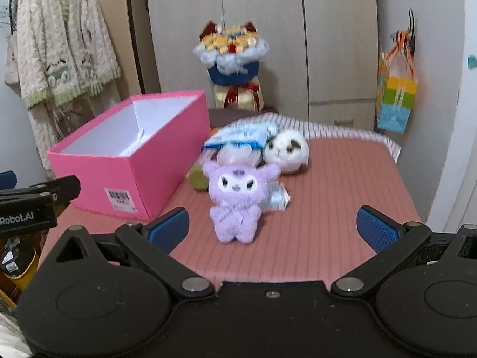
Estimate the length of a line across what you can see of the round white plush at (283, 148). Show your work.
Real size ≈ 6.2 cm
Edges: (276, 136), (297, 170)
Apparent size = sqrt((297 - 276)^2 + (170 - 136)^2) = 40 px
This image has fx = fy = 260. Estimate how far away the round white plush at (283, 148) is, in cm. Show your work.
Depth = focal length * real size / apparent size = 260 * 6.2 / 40 = 40.3 cm
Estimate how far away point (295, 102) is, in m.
1.22
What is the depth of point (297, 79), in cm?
116.6
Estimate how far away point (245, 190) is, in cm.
31.3
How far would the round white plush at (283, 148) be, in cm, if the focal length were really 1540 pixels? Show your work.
Depth = focal length * real size / apparent size = 1540 * 6.2 / 40 = 238.7 cm
